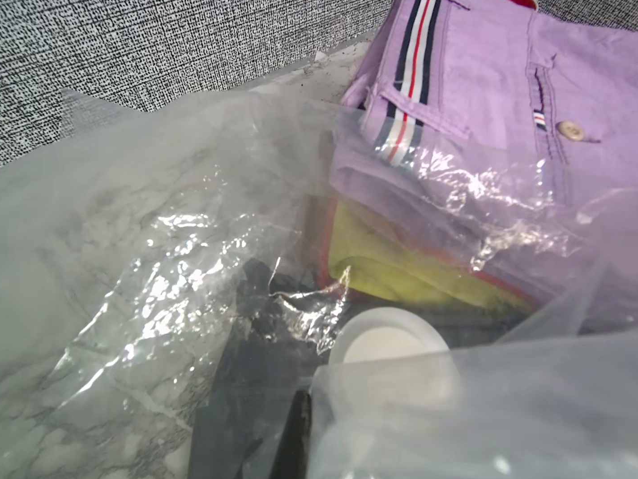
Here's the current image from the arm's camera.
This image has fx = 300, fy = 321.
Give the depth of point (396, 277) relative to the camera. About 22.4 cm.
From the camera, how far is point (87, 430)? About 22.6 cm.
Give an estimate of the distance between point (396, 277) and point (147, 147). About 32.0 cm.
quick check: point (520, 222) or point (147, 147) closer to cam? Point (520, 222).
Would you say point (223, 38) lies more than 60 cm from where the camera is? No.
